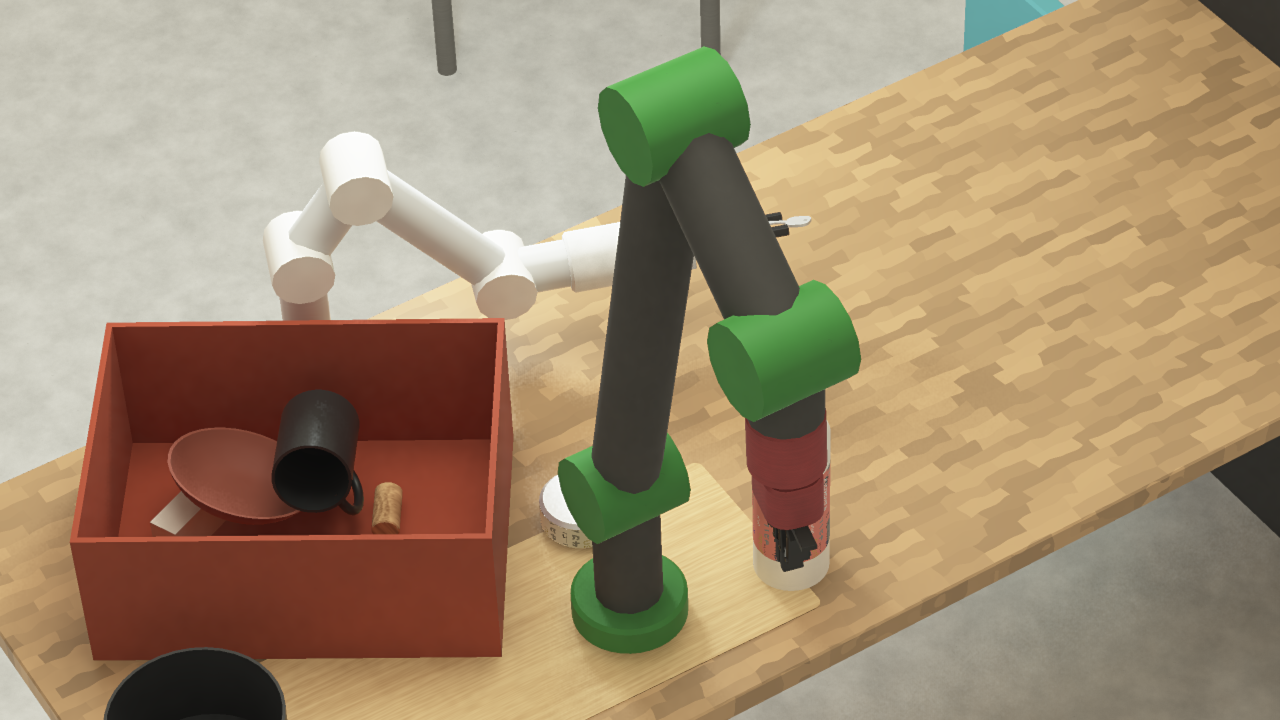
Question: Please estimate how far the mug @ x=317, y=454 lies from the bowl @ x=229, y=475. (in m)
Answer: 0.09

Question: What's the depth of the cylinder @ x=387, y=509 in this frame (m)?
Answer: 3.73

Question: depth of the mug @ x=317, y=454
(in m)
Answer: 3.76

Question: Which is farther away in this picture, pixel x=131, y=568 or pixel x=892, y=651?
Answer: pixel x=892, y=651

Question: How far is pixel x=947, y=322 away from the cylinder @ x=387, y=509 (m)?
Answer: 0.65

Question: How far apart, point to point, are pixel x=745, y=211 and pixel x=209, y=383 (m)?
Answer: 0.91

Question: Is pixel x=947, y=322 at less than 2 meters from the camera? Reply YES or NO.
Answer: NO

